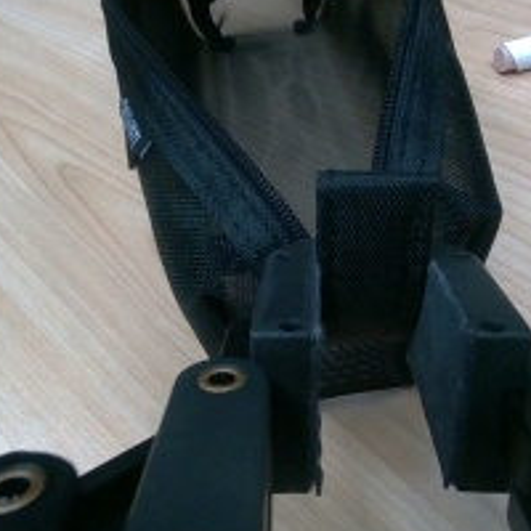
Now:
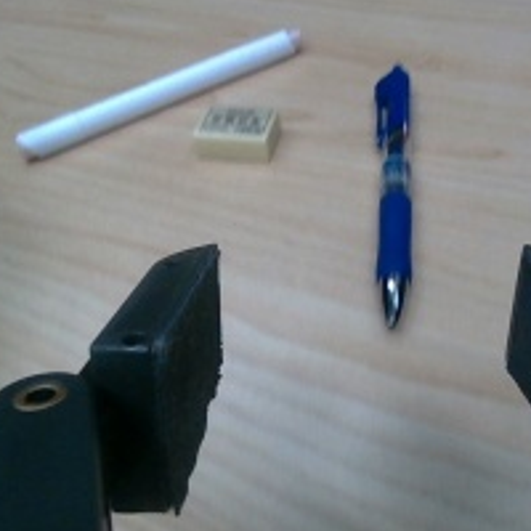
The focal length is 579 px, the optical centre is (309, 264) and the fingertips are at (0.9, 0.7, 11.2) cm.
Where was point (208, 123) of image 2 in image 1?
out of view
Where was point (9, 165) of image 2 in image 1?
[480, 73]
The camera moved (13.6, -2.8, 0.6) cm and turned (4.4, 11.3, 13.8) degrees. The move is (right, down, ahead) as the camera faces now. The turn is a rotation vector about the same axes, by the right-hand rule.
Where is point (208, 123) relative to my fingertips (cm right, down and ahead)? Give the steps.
In image 1: out of view, so can't triangulate
Estimated depth ~ 24.0 cm
Right of the camera = (x - centre x) * depth / focal length = (208 - 309) * 24.0 / 579 = -4.2 cm
Down from the camera = (y - centre y) * depth / focal length = (123 - 264) * 24.0 / 579 = -5.8 cm
From the fingertips = (right, down, depth) - fingertips = (-4.2, -5.8, 24.0) - (0.9, 0.7, 11.2) = (-5.1, -6.5, 12.8) cm
Between the fingers? no
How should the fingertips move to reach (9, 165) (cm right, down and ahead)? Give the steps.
In image 1: (480, 73)
Lens distortion: small
With the camera's turn undone = (480, 73) rotated by (-4.4, -11.3, -13.8) degrees = (318, 106)
Disparity in x = 318 - 9 = 309 px
Pixels from centre = 318 - 309 = 9 px
Depth = (focal length * move right - pixels from centre * move ahead) / disparity = (579 * 13.6 - 9 * 0.6) / 309 = (7874.4 - 5.4) / 309 = 7869 / 309 = 25.5 cm
Right of the camera ~ -13.4 cm
Down from the camera ~ -4.4 cm
From the fingertips = (right, down, depth) - fingertips = (-13.4, -4.4, 25.5) - (0.9, 0.7, 11.2) = (-14.3, -5.1, 14.3) cm
Between the fingers? no
